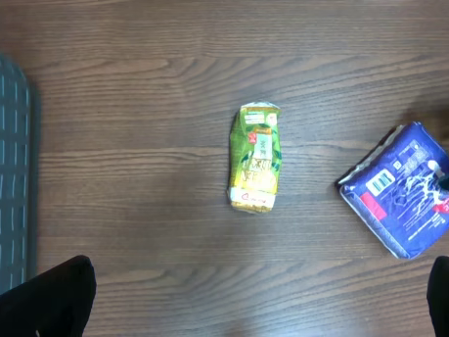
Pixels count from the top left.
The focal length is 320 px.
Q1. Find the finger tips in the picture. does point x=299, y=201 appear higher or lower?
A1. Higher.

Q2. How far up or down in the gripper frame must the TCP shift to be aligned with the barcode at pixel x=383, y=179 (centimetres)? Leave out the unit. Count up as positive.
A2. -11.5

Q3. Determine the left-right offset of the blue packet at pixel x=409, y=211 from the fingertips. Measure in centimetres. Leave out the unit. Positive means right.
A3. 18.6

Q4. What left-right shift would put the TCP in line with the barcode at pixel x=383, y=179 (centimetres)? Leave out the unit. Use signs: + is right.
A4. 15.5

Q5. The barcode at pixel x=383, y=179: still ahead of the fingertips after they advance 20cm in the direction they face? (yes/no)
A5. Yes.

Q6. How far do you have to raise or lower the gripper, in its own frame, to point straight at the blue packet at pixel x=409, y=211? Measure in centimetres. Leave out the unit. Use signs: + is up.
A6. -14.8

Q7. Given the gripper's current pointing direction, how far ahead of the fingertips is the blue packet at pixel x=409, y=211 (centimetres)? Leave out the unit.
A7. 24.5

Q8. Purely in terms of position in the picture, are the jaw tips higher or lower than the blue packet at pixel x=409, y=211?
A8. Lower.

